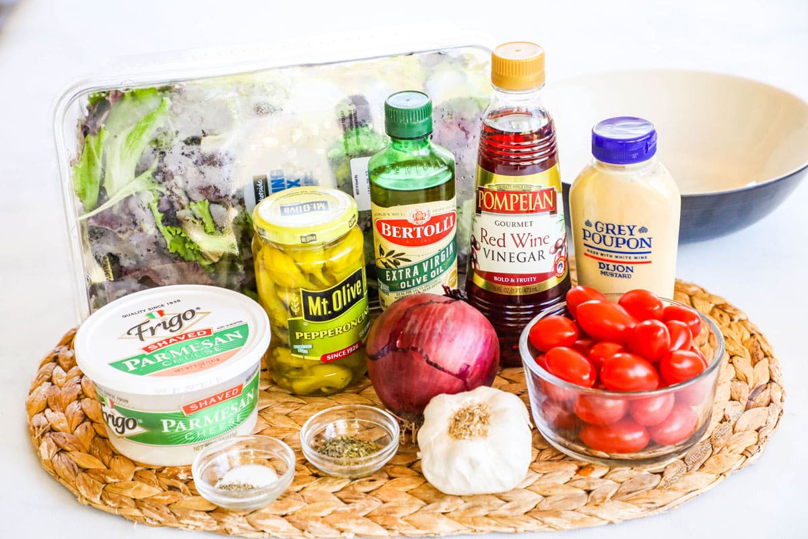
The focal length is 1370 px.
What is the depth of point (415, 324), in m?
0.86
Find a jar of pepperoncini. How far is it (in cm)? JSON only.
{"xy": [312, 288], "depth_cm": 87.9}
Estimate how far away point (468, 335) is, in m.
0.86
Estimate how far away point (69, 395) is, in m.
0.92
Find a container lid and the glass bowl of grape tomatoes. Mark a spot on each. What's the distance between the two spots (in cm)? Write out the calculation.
Container lid: at (172, 339), depth ≈ 87.4 cm
Glass bowl of grape tomatoes: at (621, 375), depth ≈ 80.3 cm
Offset across the image ≈ 27.6 cm
Depth offset = 87.4 − 80.3 = 7.1 cm
Total distance = √(offset across the image² + depth offset²) = √(27.6² + 7.1²) = 28.5 cm
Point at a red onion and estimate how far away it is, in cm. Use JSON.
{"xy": [429, 352], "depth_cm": 85.2}
